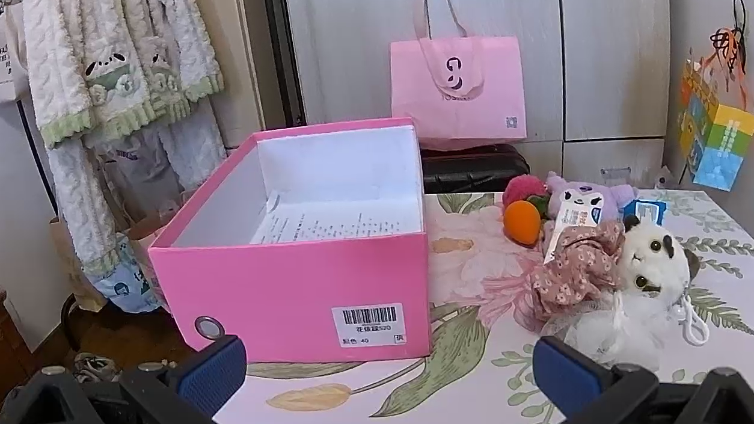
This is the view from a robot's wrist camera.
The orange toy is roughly 0.04 m across.
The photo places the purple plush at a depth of 0.42 m.
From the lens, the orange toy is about 0.45 m away.
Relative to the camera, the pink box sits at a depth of 0.28 m.
